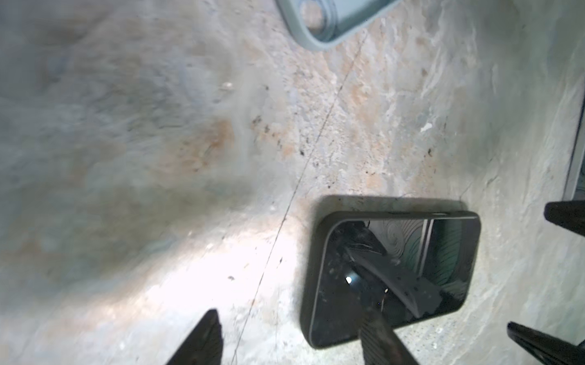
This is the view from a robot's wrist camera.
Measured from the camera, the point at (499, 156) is 0.228 meters away.
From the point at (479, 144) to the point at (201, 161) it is 0.207 meters.
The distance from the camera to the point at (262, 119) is 0.128 meters.
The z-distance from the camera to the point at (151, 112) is 0.106 meters.
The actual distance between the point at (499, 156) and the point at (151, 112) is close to 0.258 meters.
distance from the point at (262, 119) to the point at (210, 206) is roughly 0.044 meters
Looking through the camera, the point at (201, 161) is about 0.119 meters away.
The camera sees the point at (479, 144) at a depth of 0.212 meters.
